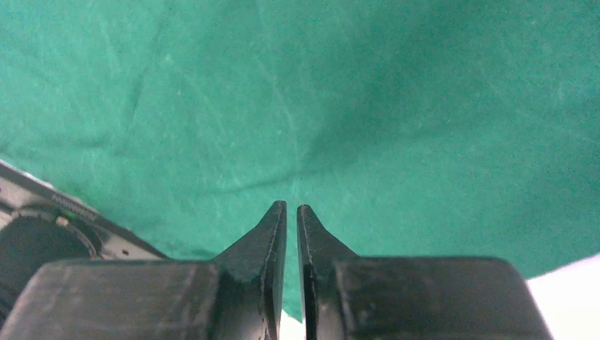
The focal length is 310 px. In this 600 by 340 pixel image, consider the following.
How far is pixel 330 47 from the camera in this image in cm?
14.4

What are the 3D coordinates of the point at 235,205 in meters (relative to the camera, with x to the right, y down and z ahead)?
(-0.043, 0.022, 0.214)

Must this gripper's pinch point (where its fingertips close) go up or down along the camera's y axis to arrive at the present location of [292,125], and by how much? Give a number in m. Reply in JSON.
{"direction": "up", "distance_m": 0.045}

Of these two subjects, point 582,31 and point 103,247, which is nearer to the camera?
point 582,31

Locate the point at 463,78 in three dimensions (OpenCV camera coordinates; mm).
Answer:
(80, -45, 145)

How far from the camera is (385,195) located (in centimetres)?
19.3

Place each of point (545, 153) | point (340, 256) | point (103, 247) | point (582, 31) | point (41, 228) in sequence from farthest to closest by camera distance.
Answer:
point (103, 247)
point (41, 228)
point (545, 153)
point (582, 31)
point (340, 256)

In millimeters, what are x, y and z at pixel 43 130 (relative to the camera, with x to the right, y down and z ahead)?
(-165, -28, 197)

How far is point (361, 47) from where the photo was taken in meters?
0.143

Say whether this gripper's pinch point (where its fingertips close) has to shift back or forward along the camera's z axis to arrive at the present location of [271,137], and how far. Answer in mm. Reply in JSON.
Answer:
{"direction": "forward", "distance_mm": 29}

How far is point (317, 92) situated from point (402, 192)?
8.3 cm

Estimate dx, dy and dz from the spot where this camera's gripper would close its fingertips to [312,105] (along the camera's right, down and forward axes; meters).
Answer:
(0.012, -0.054, 0.014)

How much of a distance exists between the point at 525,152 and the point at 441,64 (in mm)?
72

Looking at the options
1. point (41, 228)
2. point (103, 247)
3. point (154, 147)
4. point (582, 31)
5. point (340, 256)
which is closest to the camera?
point (340, 256)

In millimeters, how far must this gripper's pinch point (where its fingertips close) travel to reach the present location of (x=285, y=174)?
47

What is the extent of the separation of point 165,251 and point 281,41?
0.198 m

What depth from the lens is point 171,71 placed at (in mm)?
162

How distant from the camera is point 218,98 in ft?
0.551

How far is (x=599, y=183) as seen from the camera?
0.170m

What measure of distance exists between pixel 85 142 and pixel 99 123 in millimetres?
22

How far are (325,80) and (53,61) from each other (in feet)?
0.493

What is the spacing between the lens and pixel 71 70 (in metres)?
0.169

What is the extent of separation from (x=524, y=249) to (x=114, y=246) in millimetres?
309

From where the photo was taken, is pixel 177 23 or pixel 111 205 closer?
pixel 177 23

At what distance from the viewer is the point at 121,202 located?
0.748 feet

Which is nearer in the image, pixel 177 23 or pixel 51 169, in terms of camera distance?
pixel 177 23

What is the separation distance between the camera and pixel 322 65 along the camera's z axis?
15.0cm
